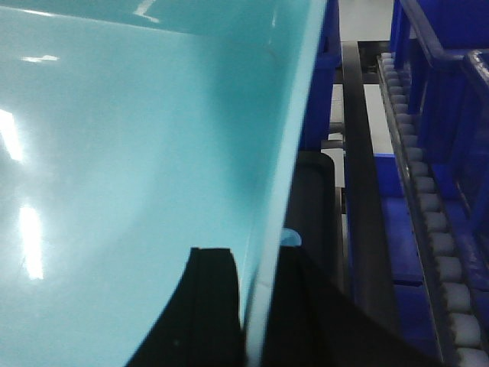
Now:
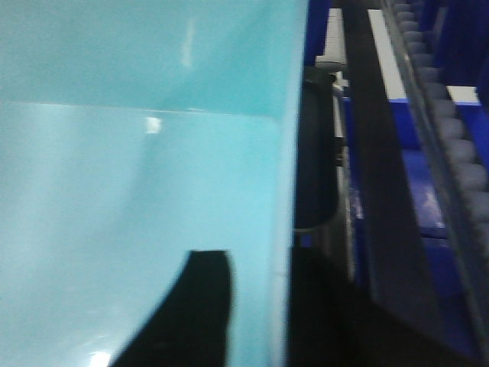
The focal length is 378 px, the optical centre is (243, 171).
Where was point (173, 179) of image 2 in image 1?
hidden
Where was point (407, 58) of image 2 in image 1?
[398, 137]
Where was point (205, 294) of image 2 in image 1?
on the gripper
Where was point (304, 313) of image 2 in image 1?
on the gripper
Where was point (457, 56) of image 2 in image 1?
[434, 141]
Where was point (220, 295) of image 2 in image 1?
on the gripper
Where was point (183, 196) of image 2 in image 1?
hidden
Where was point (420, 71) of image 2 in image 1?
[407, 150]
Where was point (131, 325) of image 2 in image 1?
hidden
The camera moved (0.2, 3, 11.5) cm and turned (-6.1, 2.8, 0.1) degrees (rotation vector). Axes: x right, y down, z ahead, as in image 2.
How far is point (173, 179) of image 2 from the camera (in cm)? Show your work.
In image 1: hidden, so can't triangulate
Depth by eye ≈ 20.9 cm
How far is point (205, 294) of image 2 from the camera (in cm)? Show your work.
In image 1: it moves with the camera, so can't triangulate
Depth by eye ≈ 8.6 cm
